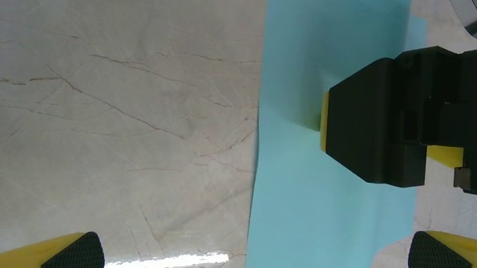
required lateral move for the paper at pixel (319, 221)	Right.
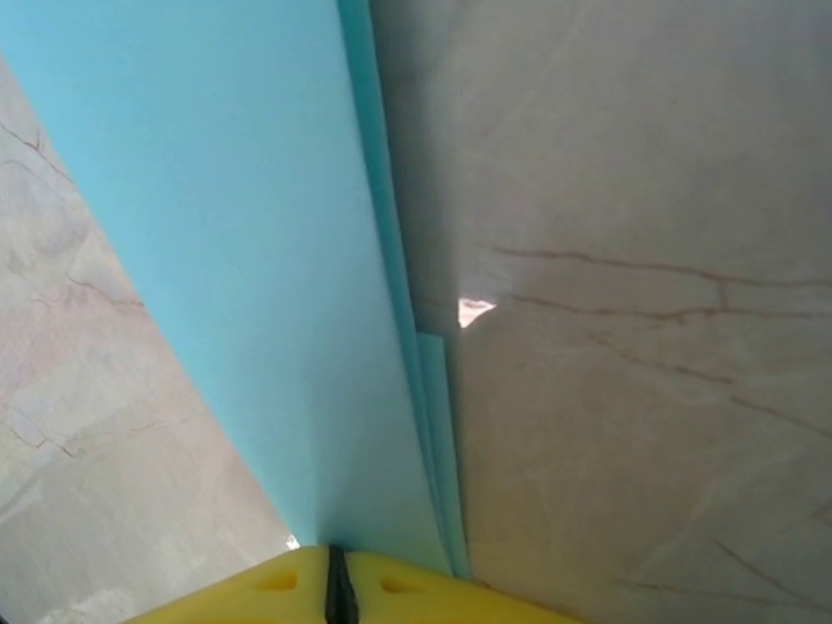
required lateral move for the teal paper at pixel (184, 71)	Left.
